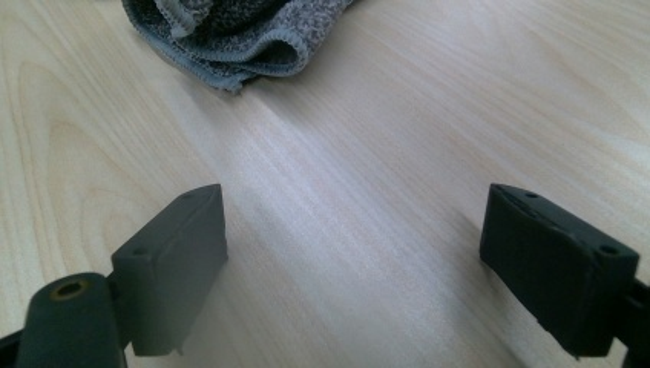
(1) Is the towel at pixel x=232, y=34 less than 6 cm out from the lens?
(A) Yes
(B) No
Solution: B
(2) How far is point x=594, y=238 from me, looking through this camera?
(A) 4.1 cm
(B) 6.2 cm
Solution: B
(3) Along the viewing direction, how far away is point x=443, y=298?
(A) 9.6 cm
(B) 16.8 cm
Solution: A
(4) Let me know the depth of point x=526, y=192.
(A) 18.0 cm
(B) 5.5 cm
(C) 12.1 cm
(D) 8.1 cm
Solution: D
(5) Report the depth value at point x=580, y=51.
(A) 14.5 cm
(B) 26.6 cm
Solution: A
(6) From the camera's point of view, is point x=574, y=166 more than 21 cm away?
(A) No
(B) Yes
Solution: A
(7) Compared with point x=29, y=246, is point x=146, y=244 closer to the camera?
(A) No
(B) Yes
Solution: B
